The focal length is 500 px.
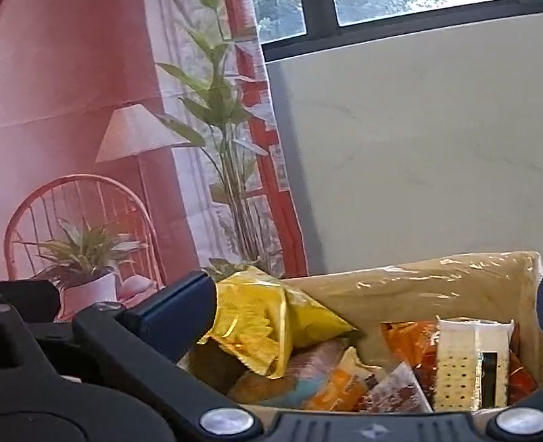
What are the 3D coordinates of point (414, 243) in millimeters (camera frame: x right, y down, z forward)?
(480, 80, 1660)

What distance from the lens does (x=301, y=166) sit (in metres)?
1.706

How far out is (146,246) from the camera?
1.233m

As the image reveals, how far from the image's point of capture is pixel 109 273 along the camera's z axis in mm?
1165

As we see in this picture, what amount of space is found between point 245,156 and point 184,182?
0.219 metres

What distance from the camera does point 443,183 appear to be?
1.568 metres

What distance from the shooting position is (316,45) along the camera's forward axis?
1.655 meters

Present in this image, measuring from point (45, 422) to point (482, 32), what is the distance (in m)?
1.604

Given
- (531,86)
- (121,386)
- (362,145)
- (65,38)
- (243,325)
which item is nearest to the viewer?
(121,386)

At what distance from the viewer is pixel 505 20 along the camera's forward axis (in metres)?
1.347

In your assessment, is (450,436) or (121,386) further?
(121,386)

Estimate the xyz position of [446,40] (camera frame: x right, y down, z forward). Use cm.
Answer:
(53.6, -56.0, 143.1)

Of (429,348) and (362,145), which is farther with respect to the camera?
(362,145)

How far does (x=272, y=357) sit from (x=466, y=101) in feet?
4.372

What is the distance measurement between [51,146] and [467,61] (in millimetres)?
1215

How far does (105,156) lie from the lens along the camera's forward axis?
1.149 m

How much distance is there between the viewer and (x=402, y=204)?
64.27 inches

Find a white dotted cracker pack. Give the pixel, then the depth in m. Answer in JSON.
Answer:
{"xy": [463, 367], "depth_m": 0.308}
